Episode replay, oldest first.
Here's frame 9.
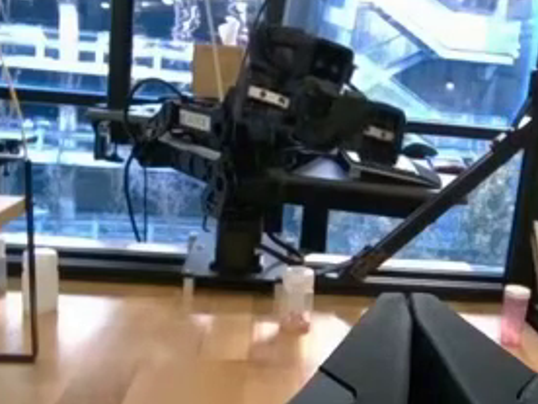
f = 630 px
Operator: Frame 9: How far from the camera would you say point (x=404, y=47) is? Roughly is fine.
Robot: approx. 2133 mm
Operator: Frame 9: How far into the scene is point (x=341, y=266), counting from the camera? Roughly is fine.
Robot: approx. 817 mm
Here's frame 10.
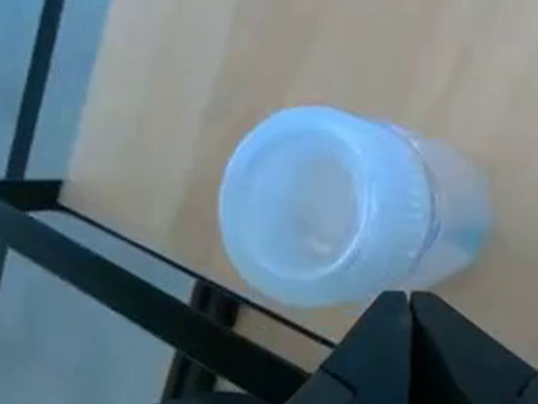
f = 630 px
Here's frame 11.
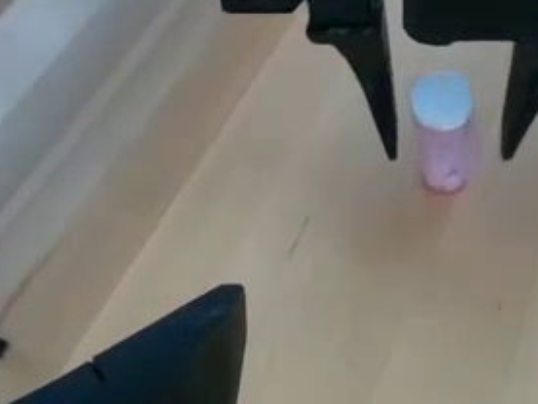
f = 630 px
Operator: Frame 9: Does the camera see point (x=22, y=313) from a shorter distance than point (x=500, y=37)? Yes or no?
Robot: yes
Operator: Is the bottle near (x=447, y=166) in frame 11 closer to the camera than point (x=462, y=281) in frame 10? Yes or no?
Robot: no
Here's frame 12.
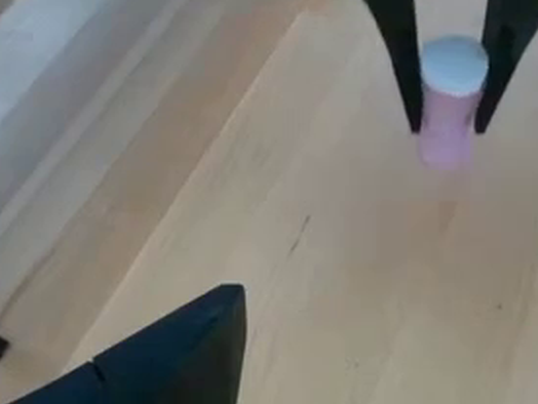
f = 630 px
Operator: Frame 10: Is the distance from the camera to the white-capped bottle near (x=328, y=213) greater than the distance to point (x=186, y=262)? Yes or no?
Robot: no
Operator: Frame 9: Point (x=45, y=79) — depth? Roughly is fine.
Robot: approx. 2140 mm
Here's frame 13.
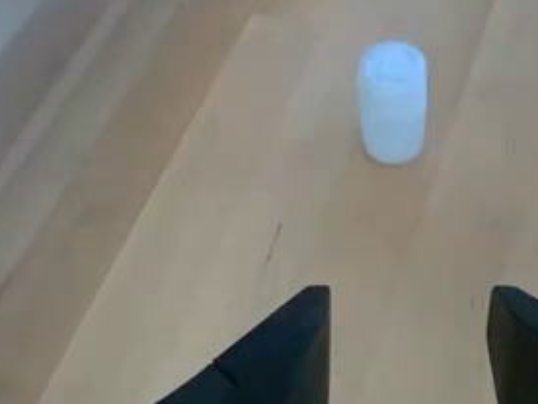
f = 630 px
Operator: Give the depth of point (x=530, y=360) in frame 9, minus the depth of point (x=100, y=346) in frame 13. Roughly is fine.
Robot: 313 mm
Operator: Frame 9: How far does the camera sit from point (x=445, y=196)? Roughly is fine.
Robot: approx. 789 mm
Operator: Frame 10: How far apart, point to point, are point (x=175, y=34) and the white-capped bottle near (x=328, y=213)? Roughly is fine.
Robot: approx. 103 mm
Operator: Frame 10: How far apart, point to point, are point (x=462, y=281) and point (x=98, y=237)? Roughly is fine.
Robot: approx. 117 mm
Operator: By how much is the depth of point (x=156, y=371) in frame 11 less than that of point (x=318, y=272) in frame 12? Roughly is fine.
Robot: 226 mm
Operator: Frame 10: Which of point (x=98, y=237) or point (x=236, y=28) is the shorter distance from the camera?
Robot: point (x=236, y=28)
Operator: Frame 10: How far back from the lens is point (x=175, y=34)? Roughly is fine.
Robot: approx. 189 mm
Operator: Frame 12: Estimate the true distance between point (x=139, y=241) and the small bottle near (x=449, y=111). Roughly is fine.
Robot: approx. 175 mm
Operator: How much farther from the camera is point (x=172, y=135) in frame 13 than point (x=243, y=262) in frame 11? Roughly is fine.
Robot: 50 mm
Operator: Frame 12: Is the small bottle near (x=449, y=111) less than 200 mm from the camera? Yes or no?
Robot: no
